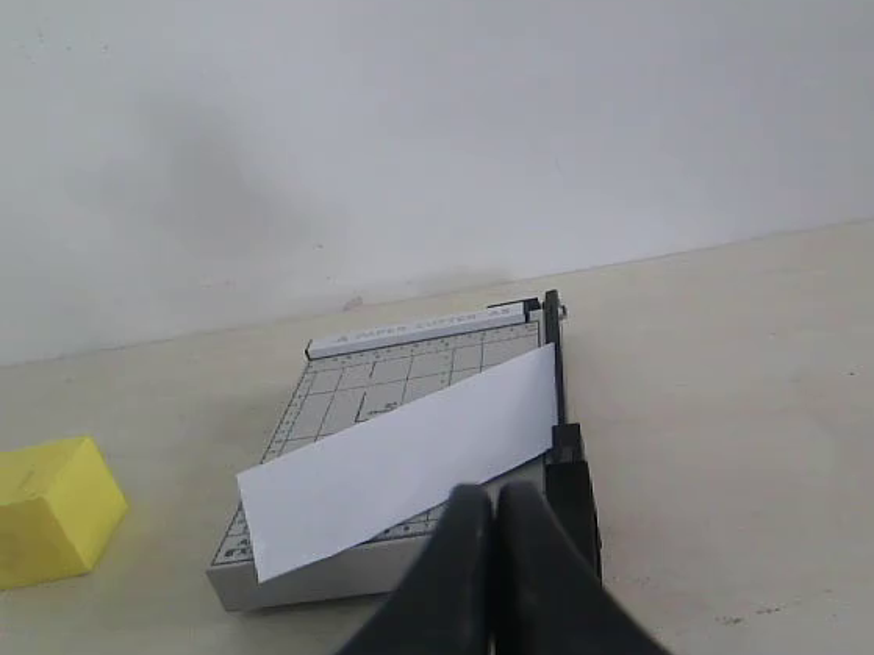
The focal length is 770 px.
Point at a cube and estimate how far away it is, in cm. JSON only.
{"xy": [55, 507], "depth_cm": 44.6}
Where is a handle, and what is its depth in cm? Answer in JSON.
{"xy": [574, 493], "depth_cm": 35.3}
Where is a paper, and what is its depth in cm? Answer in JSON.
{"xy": [399, 460], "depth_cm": 42.9}
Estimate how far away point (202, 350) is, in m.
0.716
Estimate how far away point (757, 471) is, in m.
0.416
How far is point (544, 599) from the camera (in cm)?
8.3
